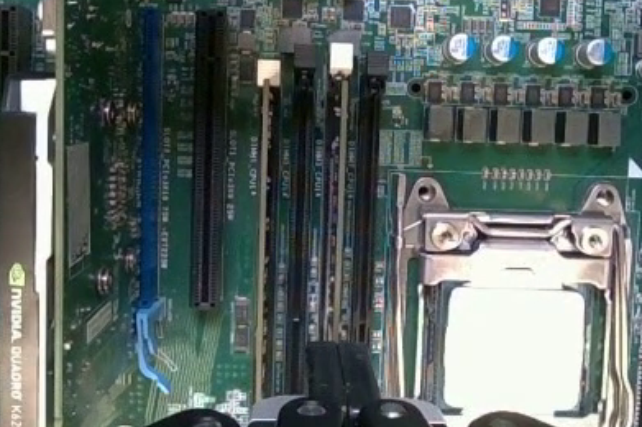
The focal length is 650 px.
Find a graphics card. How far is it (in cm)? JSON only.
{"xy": [27, 273], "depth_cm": 13.4}
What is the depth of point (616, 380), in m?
0.202
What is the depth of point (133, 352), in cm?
19.1
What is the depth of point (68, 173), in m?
0.135
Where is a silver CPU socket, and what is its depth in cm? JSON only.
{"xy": [513, 304], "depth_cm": 19.8}
